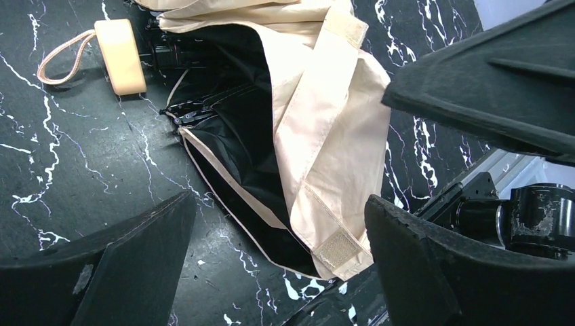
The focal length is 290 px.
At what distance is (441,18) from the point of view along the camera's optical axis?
0.46 m

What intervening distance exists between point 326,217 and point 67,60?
229mm

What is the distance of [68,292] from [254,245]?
0.22 m

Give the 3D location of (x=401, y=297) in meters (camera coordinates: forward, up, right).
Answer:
(0.103, -0.047, 0.042)

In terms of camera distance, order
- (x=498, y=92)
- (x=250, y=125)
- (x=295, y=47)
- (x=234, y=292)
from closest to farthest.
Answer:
1. (x=498, y=92)
2. (x=295, y=47)
3. (x=250, y=125)
4. (x=234, y=292)

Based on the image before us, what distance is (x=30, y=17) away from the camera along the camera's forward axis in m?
0.21

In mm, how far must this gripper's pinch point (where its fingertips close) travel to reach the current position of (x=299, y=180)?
37

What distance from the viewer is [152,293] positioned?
0.10 metres

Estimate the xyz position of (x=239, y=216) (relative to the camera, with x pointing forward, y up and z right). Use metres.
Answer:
(0.267, -0.046, -0.039)

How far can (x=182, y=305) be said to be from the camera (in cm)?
24.5

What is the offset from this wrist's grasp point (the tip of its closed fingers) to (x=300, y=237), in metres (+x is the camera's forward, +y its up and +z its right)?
(0.047, -0.030, 0.015)

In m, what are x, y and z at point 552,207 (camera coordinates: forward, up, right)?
(0.311, -0.045, 0.291)

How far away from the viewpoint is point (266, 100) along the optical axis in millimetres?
248

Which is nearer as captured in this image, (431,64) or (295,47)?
(431,64)

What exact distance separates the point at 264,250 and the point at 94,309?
0.659 ft

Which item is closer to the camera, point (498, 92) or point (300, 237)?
point (498, 92)

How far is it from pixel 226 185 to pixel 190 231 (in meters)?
0.12

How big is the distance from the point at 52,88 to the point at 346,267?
25.2 centimetres

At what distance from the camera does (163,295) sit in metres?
0.11

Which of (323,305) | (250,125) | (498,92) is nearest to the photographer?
(498,92)

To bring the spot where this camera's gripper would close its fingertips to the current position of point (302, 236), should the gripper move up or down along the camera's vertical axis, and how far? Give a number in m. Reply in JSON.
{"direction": "down", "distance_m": 0.029}

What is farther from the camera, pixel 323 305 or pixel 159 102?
pixel 323 305

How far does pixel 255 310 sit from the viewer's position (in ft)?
0.90

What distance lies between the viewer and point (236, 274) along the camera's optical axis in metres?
0.27

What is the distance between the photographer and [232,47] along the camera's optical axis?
0.671 ft

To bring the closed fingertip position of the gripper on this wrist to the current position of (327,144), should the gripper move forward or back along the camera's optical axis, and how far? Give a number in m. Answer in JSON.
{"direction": "forward", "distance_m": 0.047}

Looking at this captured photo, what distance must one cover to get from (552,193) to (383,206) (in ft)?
1.04
